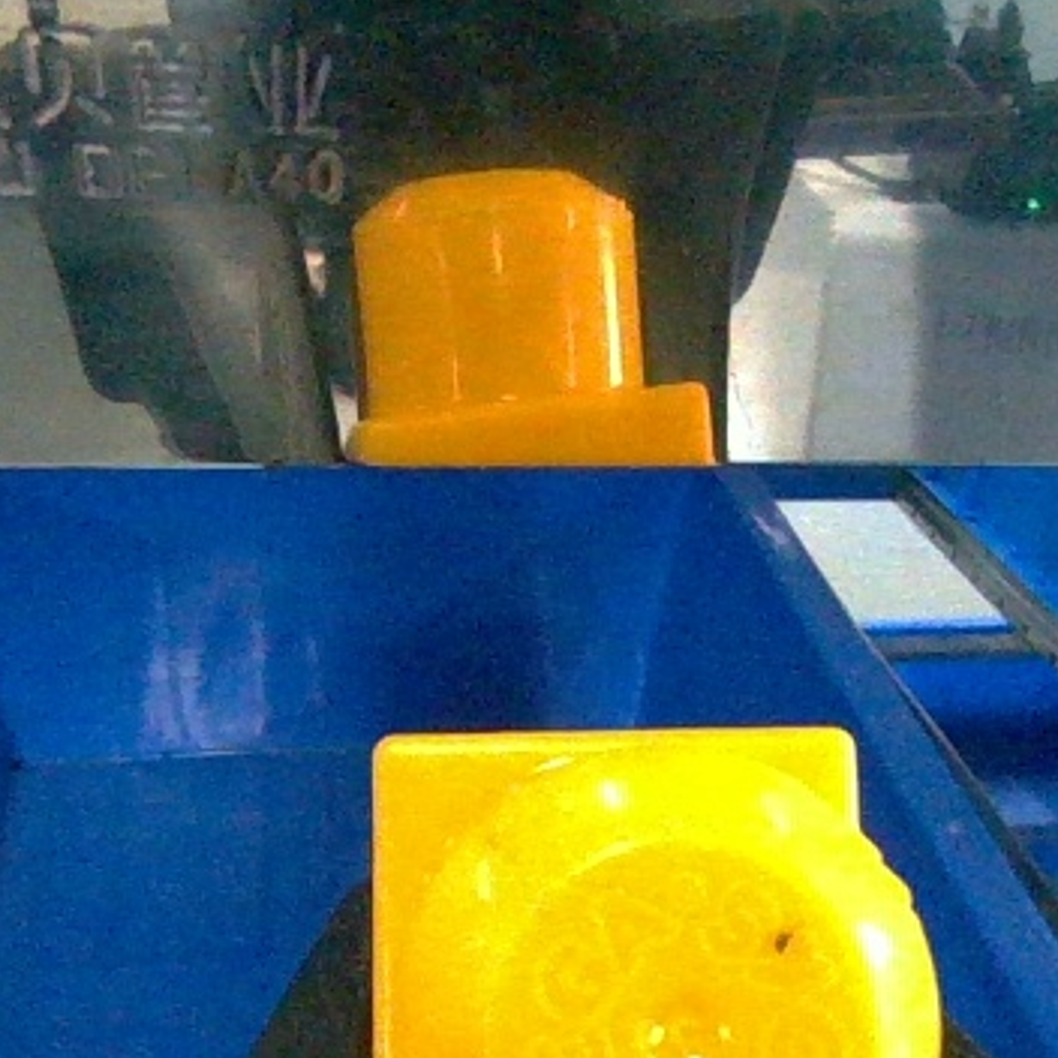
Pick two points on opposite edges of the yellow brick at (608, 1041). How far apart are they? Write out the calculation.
Physical size ≈ 3.1 cm
Edge pixels: (374, 1041), (942, 1041)
Size in the image = 942 - 374 = 568 px
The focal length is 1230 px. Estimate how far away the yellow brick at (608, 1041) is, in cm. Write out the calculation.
Depth = focal length × physical size / size in the image = 1230 × 3.1 / 568 = 6.7 cm
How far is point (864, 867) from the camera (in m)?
0.067
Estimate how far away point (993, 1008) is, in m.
0.296
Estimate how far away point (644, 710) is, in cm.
58.7
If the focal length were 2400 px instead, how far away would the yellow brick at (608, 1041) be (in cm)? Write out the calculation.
Depth = focal length × physical size / size in the image = 2400 × 3.1 / 568 = 13.1 cm
